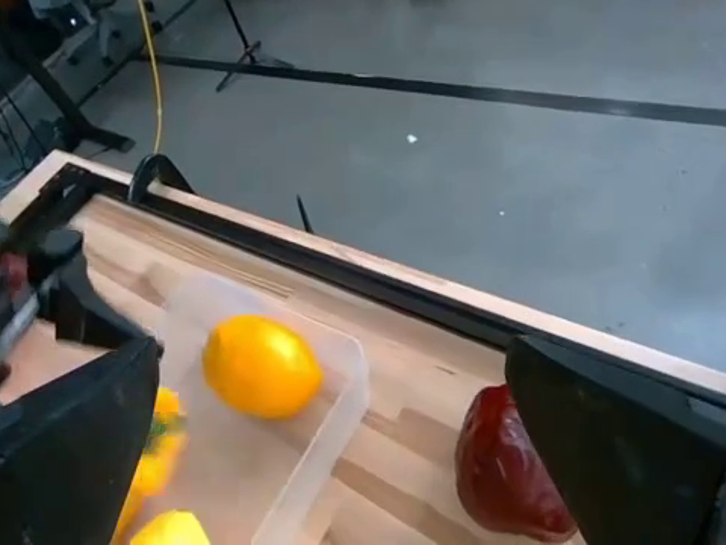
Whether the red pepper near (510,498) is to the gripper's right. yes
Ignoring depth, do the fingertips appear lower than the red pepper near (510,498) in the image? no
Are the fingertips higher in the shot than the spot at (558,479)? yes
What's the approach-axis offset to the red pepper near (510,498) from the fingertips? 10.7 cm
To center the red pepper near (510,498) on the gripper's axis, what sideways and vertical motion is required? right: 10.5 cm; down: 14.9 cm
